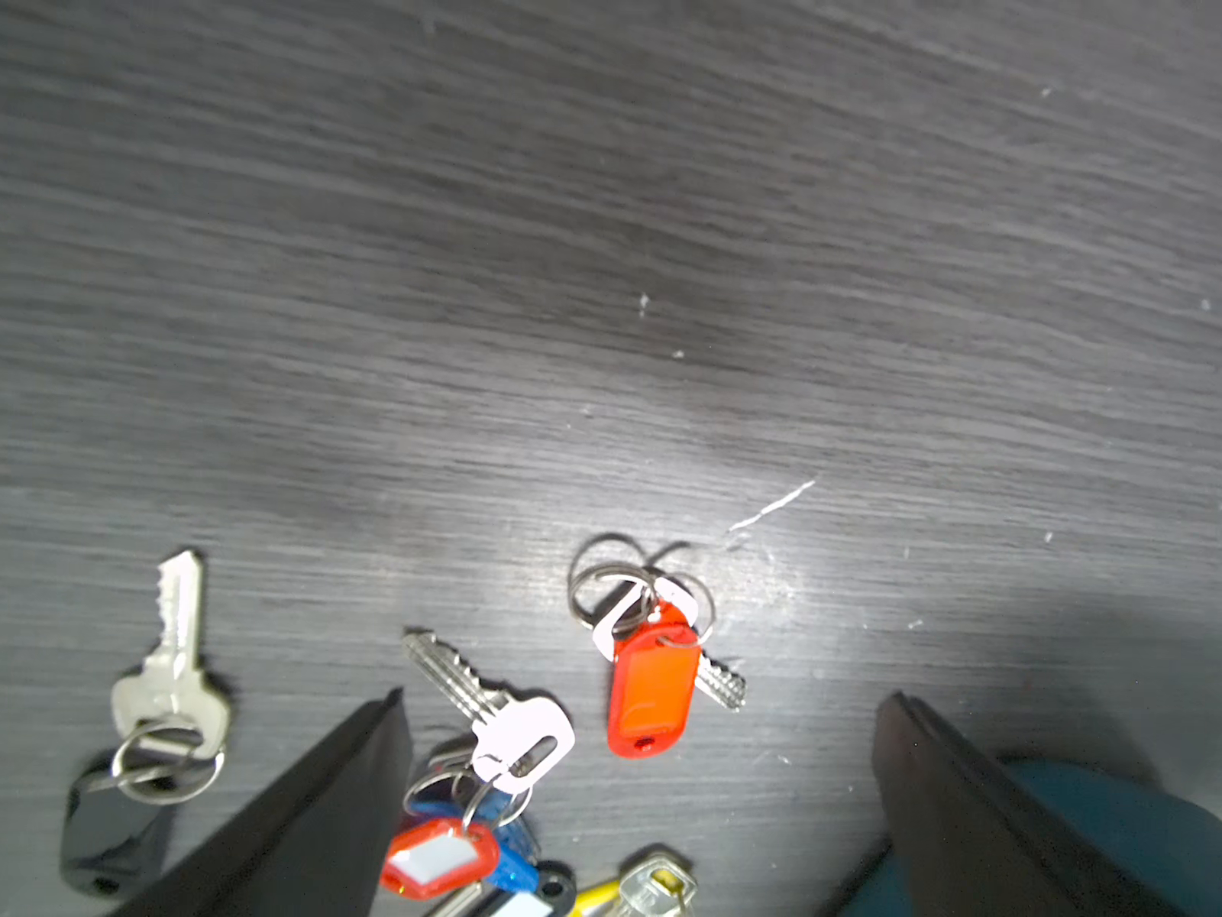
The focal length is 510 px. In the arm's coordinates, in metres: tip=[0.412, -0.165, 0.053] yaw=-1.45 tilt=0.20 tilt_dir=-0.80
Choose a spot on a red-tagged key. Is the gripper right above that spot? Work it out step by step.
Red-tagged key: pixel (651, 690)
Spot straight below the gripper: (607, 614)
Error right in the image: about 0.011 m
Error up in the image: about -0.020 m
Image right, in the arm's axes = (cos(yaw), sin(yaw)) = (cos(-1.45), sin(-1.45)) = (0.121, -0.993)
Image up, in the arm's axes = (-sin(yaw), cos(yaw)) = (0.993, 0.121)
Move = error right * image right + error up * image up = 0.011 * (0.121, -0.993) + (-0.020) * (0.993, 0.121) = (-0.019, -0.013) m
Target = tip + move = (0.412, -0.165) + (-0.019, -0.013) = (0.393, -0.178) m
Length of the move = sqrt((-0.019)^2 + (-0.013)^2) = 0.023 m
Lined up (within 0.02 m)? 0.023 >= 0.02, so no
